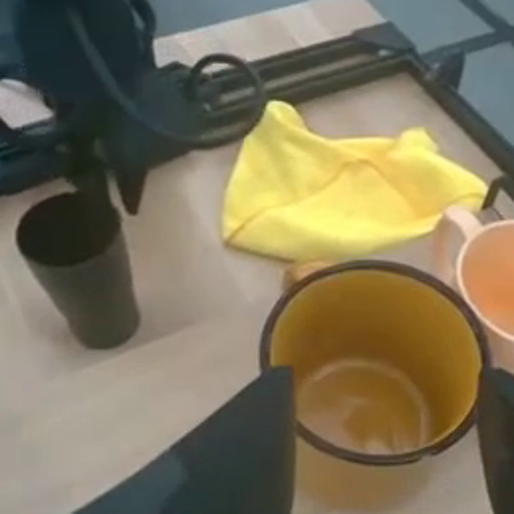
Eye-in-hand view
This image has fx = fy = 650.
Operator: Does the black cup have a width above 1 inch? (yes/no)
Robot: yes
Operator: In the picture, is the amber mug further left or further right than the black cup?
Robot: right
Operator: Down or up in the picture: which way must the black cup go to end up at the amber mug?
Robot: down
